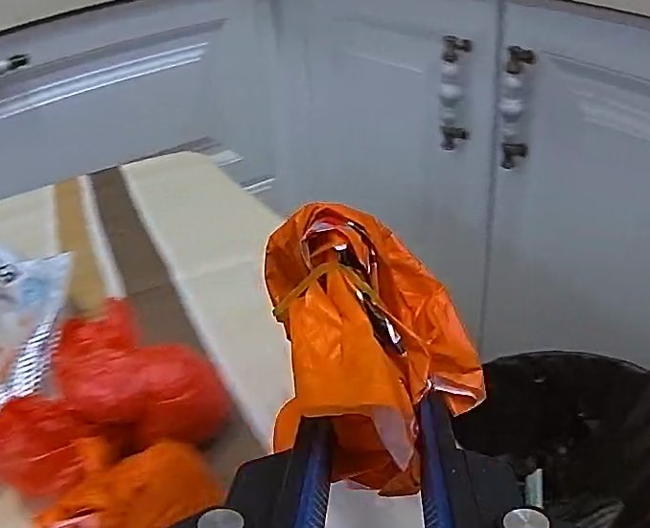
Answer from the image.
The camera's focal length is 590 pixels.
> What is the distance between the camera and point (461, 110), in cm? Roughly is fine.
57 cm
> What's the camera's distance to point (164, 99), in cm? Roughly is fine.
75 cm
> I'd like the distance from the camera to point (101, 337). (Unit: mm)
206 mm
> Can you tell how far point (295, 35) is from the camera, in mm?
775 mm
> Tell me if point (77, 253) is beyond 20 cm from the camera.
Yep
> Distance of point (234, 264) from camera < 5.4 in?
Nope
